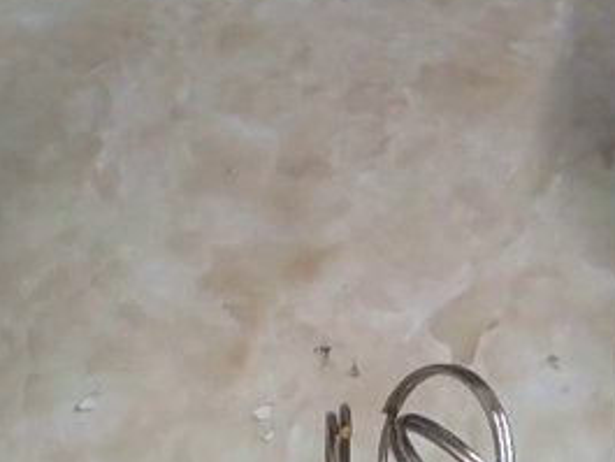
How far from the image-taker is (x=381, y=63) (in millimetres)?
548

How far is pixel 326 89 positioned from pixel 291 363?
19.6 cm

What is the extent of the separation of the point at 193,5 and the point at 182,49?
0.05 m

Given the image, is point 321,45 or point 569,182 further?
point 321,45

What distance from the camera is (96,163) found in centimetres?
48.5

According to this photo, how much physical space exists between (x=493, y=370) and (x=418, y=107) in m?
0.18

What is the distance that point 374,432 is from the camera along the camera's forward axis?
1.215ft

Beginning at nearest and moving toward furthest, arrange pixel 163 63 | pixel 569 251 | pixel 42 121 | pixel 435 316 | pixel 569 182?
pixel 435 316
pixel 569 251
pixel 569 182
pixel 42 121
pixel 163 63

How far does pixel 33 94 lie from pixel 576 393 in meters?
0.34

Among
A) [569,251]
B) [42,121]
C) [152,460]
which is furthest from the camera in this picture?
[42,121]

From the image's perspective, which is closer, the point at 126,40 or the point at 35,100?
the point at 35,100

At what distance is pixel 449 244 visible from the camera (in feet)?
1.46

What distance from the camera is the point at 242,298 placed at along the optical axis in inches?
16.55

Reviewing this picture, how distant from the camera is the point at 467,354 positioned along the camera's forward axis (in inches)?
15.64

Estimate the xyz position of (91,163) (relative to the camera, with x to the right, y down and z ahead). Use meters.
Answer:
(-0.113, -0.035, 0.485)

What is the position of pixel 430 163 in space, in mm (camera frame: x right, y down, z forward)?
(66, -36, 486)

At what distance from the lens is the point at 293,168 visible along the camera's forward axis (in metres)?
0.48

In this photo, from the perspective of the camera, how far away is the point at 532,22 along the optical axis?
22.91 inches

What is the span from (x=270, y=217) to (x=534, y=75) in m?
0.20

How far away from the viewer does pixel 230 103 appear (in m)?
0.52

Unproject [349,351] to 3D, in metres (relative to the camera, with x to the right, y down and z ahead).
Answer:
(0.019, 0.053, 0.398)

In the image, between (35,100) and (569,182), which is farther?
(35,100)

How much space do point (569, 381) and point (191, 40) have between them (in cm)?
31.4
